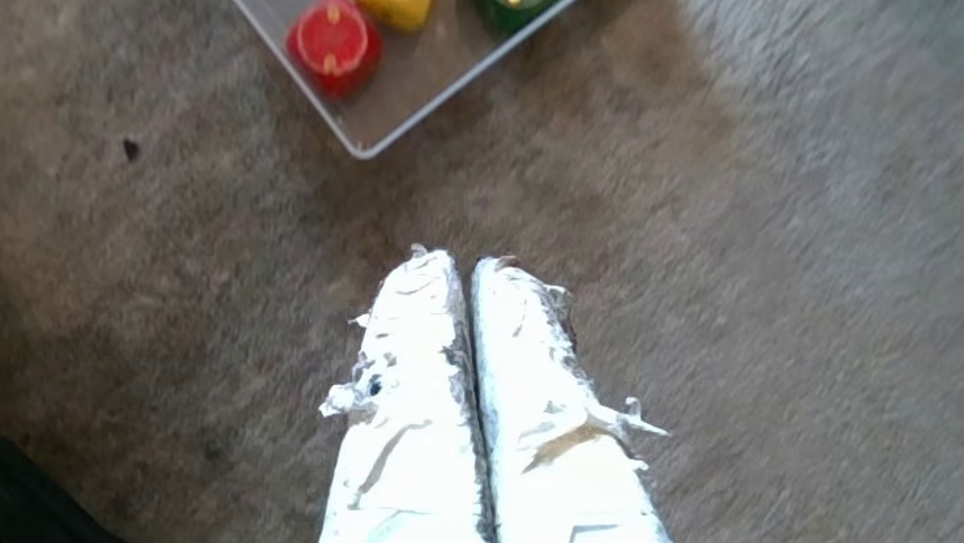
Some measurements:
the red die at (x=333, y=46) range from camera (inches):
21.4
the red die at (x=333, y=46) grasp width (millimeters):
53
